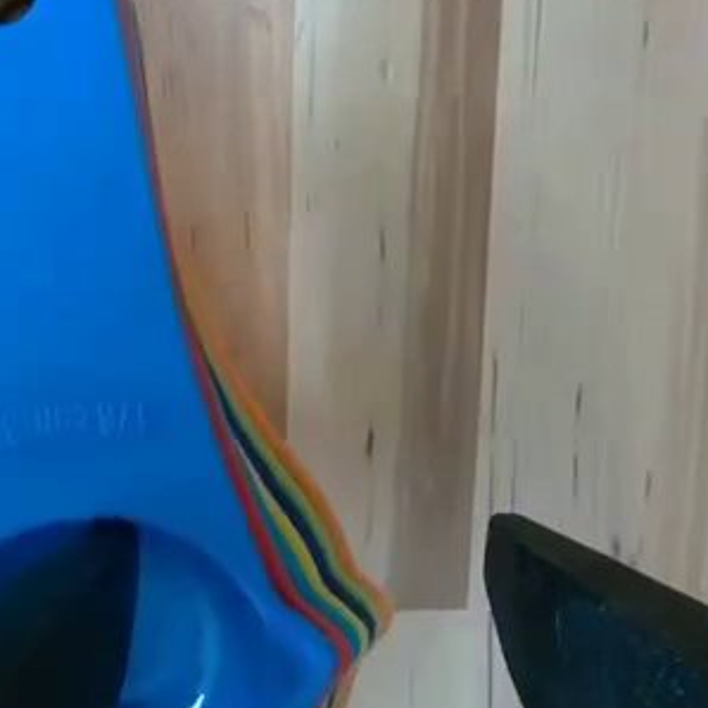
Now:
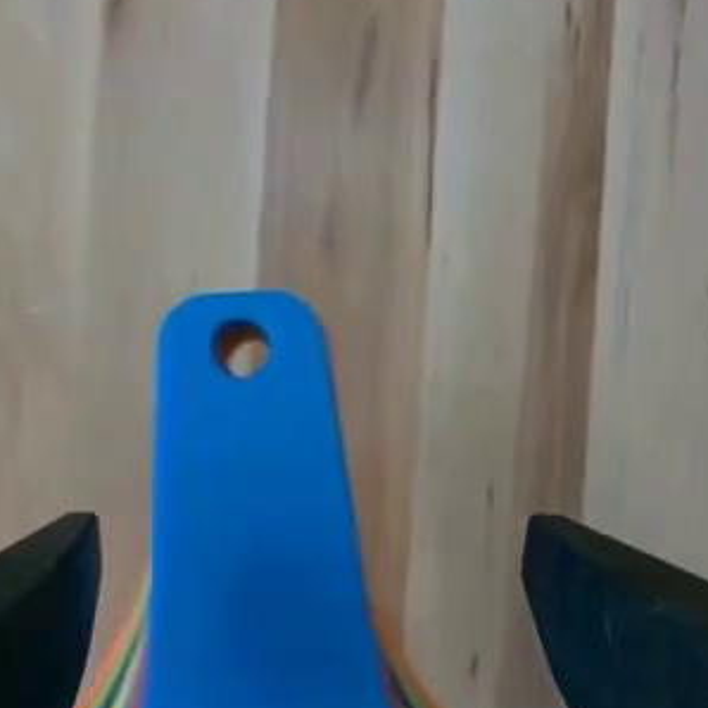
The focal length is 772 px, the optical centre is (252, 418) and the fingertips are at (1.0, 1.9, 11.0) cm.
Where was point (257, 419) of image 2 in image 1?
[26, 76]
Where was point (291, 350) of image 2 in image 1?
out of view
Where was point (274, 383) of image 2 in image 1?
[46, 27]
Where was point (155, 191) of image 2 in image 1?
out of view
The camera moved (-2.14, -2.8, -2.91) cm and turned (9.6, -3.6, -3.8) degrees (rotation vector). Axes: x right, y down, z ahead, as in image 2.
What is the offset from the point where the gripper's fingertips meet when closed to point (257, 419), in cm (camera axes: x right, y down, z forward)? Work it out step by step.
In image 1: (26, 76)
Lens distortion: small
With the camera's turn undone = (26, 76) rotated by (-9.6, 3.6, 3.8) degrees = (106, 214)
Disparity in y = 214 - 419 = -205 px
Pixels from centre = 214 - 418 = -204 px
Depth = (focal length * move down - pixels from centre * move ahead) / disparity = (772 * (-2.8) - (-204) * (-2.91)) / (-205) = (-2161.6 - 593.64) / (-205) = -2755.24 / (-205) = 13.4 cm
Right of the camera = (x - centre x) * depth / focal length = (257 - 252) * 13.4 / 772 = 0.1 cm
Down from the camera = (y - centre y) * depth / focal length = (419 - 418) * 13.4 / 772 = 0.0 cm
From the fingertips = (right, down, depth) - fingertips = (0.1, 0.0, 13.4) - (1.0, 1.9, 11.0) = (-0.9, -1.9, 2.4) cm
Would the fingertips close on that exact spot? no
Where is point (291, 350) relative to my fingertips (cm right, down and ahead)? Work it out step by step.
In image 1: out of view, so can't triangulate
Depth ~ 13.2 cm
Right of the camera = (x - centre x) * depth / focal length = (291 - 252) * 13.2 / 772 = 0.7 cm
Down from the camera = (y - centre y) * depth / focal length = (350 - 418) * 13.2 / 772 = -1.2 cm
From the fingertips = (right, down, depth) - fingertips = (0.7, -1.2, 13.2) - (1.0, 1.9, 11.0) = (-0.3, -3.1, 2.2) cm
Would the fingertips close on that exact spot? no
